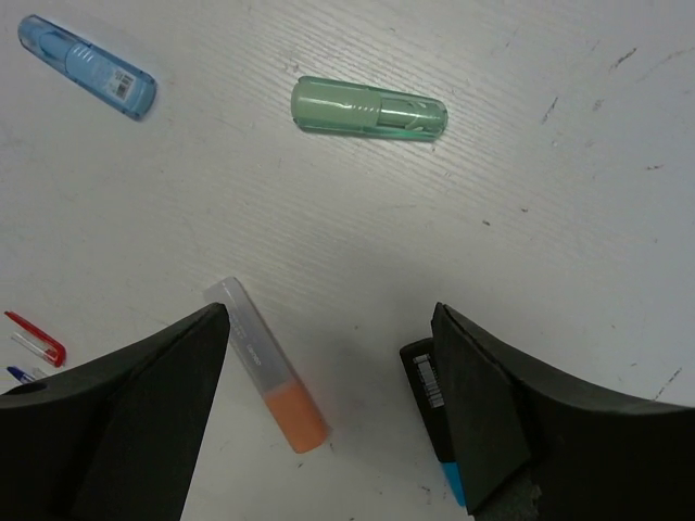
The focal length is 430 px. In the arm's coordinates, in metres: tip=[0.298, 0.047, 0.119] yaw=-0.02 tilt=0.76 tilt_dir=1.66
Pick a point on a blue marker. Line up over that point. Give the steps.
Blue marker: at (119, 84)
Going straight down, the gripper lands at: (356, 271)
Offset right in the image ≈ -0.135 m
Offset up in the image ≈ 0.107 m
Image right, in the arm's axes = (cos(yaw), sin(yaw)) = (cos(-0.02), sin(-0.02)) = (1.000, -0.020)
Image up, in the arm's axes = (-sin(yaw), cos(yaw)) = (0.020, 1.000)
Move = offset right × image right + offset up × image up = -0.135 × (1.000, -0.020) + 0.107 × (0.020, 1.000) = (-0.133, 0.110) m
New position = tip + move = (0.298, 0.047) + (-0.133, 0.110) = (0.165, 0.157) m
Distance to move = √((-0.133)² + 0.110²) = 0.173 m
Lined up to begin with (within 0.02 m)? 0.173 ≥ 0.02, so no
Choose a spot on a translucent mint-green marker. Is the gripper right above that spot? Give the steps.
Translucent mint-green marker: at (327, 105)
Going straight down, the gripper lands at: (356, 271)
Offset right in the image ≈ -0.016 m
Offset up in the image ≈ 0.093 m
Image right, in the arm's axes = (cos(yaw), sin(yaw)) = (cos(-0.02), sin(-0.02)) = (1.000, -0.020)
Image up, in the arm's axes = (-sin(yaw), cos(yaw)) = (0.020, 1.000)
Move = offset right × image right + offset up × image up = -0.016 × (1.000, -0.020) + 0.093 × (0.020, 1.000) = (-0.014, 0.093) m
New position = tip + move = (0.298, 0.047) + (-0.014, 0.093) = (0.284, 0.140) m
Distance to move = √((-0.014)² + 0.093²) = 0.094 m
Lined up (within 0.02 m)? 0.094 ≥ 0.02, so no
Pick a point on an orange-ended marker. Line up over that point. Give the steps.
Orange-ended marker: at (290, 404)
Going straight down, the gripper lands at: (356, 271)
Offset right in the image ≈ -0.038 m
Offset up in the image ≈ -0.081 m
Image right, in the arm's axes = (cos(yaw), sin(yaw)) = (cos(-0.02), sin(-0.02)) = (1.000, -0.020)
Image up, in the arm's axes = (-sin(yaw), cos(yaw)) = (0.020, 1.000)
Move = offset right × image right + offset up × image up = -0.038 × (1.000, -0.020) + (-0.081) × (0.020, 1.000) = (-0.040, -0.080) m
New position = tip + move = (0.298, 0.047) + (-0.040, -0.080) = (0.258, -0.033) m
Distance to move = √((-0.040)² + (-0.080)²) = 0.089 m
Lined up to begin with (within 0.02 m)? 0.089 ≥ 0.02, so no
